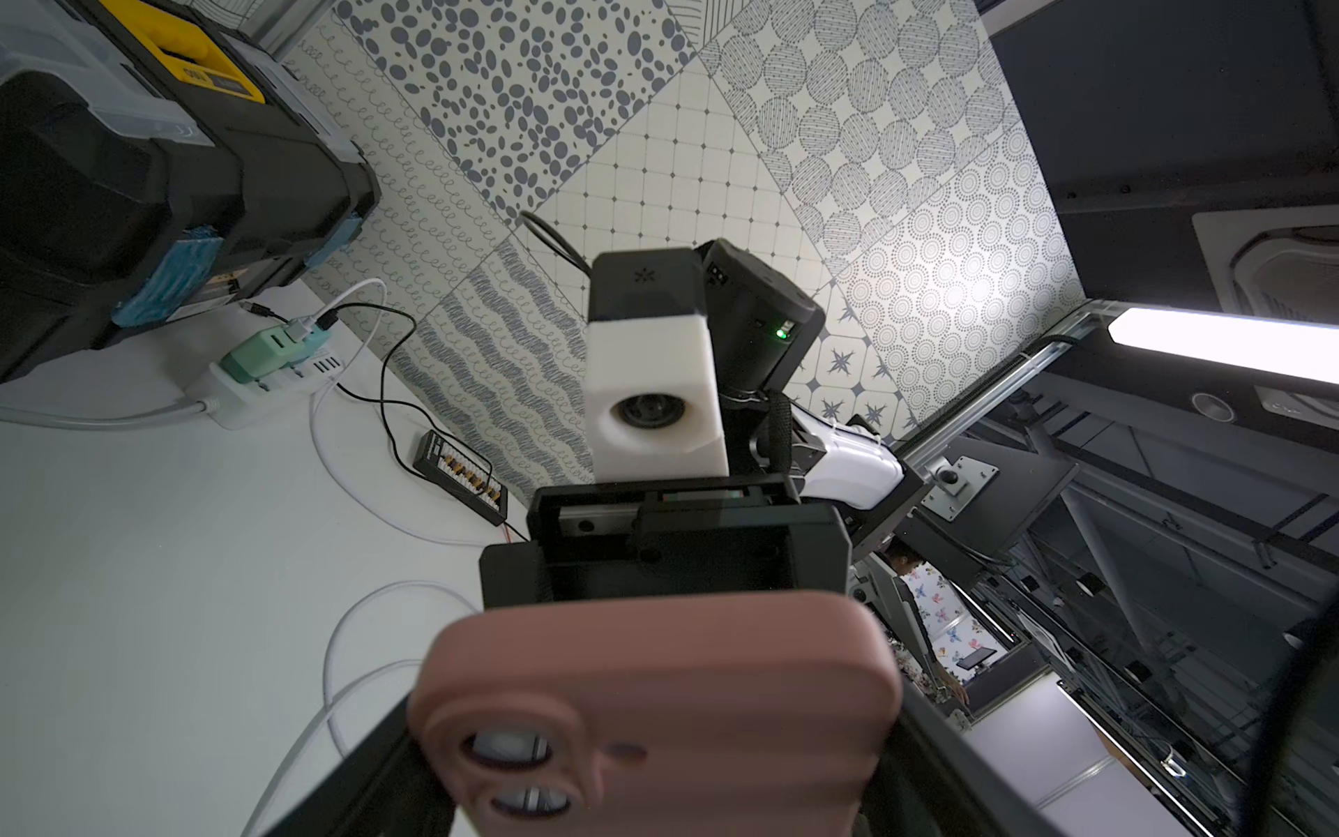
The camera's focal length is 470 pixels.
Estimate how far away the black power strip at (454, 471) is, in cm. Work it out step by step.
Actual span: about 13.7 cm
Edge pixels: (417, 445), (506, 507)
Span in the image = sqrt((506 - 417)^2 + (507 - 445)^2) = 108 px
Depth = focal length * actual span / span in the image = 470 * 13.7 / 108 = 59.6 cm
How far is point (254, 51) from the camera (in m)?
0.474
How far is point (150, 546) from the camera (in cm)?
29.2
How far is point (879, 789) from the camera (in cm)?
8.0
